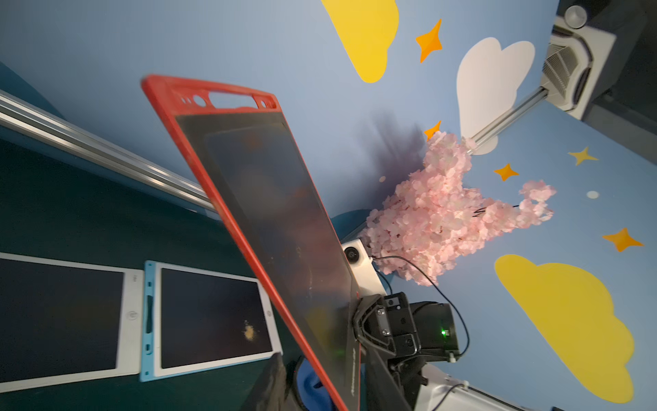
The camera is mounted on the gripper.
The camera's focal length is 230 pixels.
Query: Which side would I find the white tablet @ 69,306 on relative to my fingers, left or right?
Result: Left, that's it.
Query: What is the projected distance from the fingertips to the white tablet @ 69,306 along the approach direction?
Result: 151 mm ahead.
